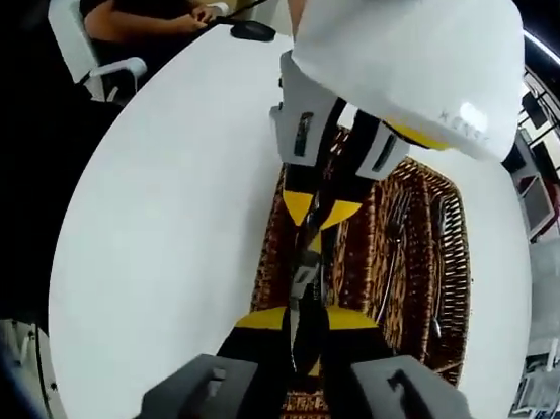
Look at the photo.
Please report the distance between the lens and the round white table at (169, 208).
=> 19.1 centimetres
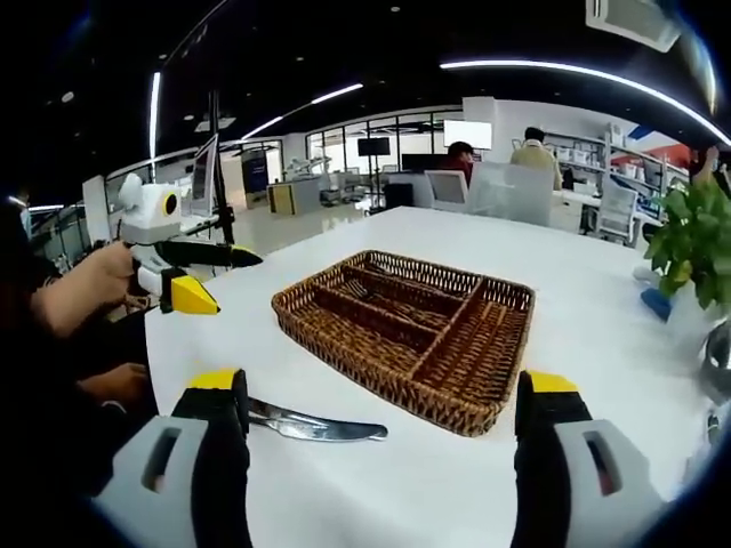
Please report the distance between the lens and the knife at (314, 426).
=> 20.4 centimetres
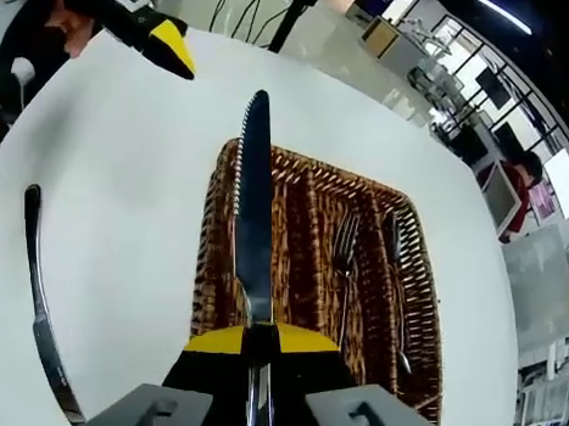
Please report the distance between the lens and the spot at (322, 40).
=> 314.0 centimetres
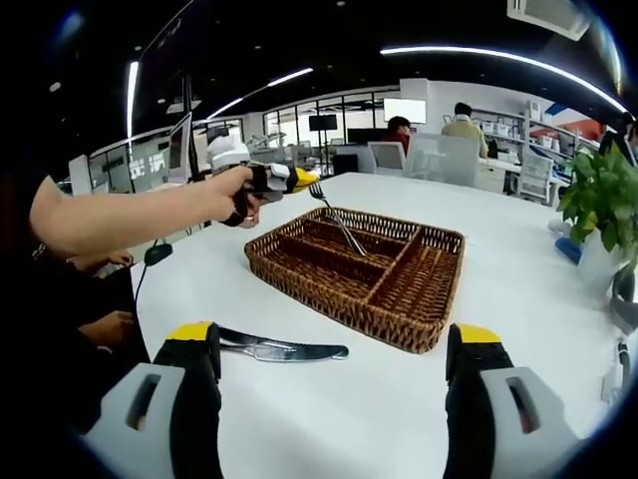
Please report the distance between the lens and the spot at (205, 306).
=> 29.0 centimetres
